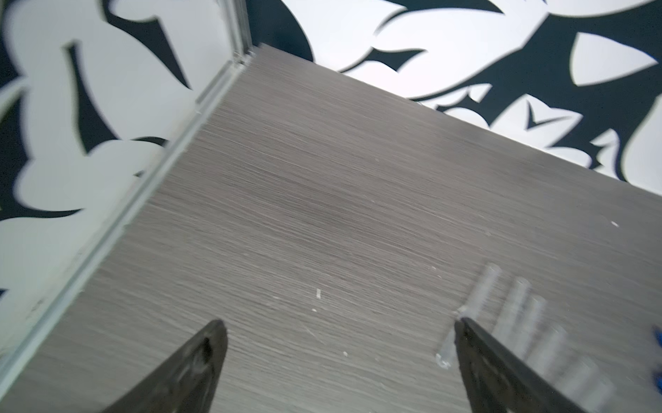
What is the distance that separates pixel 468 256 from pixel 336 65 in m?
0.39

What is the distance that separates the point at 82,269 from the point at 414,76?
0.55 meters

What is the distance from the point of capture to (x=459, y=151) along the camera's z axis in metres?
0.44

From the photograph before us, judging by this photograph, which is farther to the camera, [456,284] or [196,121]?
[196,121]

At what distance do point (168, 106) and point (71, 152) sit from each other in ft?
0.44

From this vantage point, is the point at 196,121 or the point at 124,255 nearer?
the point at 124,255

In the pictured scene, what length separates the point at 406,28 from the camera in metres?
0.38

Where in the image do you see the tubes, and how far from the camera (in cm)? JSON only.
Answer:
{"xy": [518, 307], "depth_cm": 31.9}

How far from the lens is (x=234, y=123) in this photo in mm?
370

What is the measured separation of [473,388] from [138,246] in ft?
1.09

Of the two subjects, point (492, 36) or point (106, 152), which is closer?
point (106, 152)

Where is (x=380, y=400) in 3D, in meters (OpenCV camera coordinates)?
(0.052, 0.189, 0.248)

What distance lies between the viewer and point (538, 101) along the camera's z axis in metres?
0.44

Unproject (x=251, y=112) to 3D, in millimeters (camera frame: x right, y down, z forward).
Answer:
(-131, -144, 385)

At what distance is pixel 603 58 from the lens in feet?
1.19

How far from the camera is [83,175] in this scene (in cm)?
26.0

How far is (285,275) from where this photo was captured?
0.937 feet

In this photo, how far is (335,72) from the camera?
0.47m
